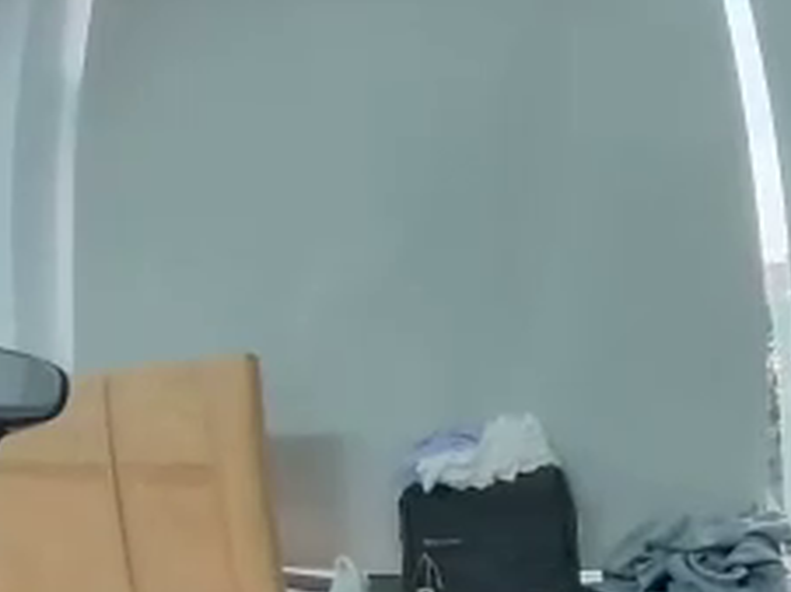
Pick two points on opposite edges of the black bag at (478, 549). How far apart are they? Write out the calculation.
Physical span ≈ 30.7 cm
Endpoints: (404, 558), (574, 538)
Span in pixels = √((574 - 404)² + (558 - 538)²) = 171 px
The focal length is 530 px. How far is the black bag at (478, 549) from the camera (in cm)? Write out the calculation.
Depth = focal length × physical span / span in pixels = 530 × 30.7 / 171 = 95.2 cm
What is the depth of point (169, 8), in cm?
116.4
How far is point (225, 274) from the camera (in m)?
1.133
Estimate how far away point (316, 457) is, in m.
1.106
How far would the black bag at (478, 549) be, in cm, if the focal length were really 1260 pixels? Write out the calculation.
Depth = focal length × physical span / span in pixels = 1260 × 30.7 / 171 = 226.2 cm
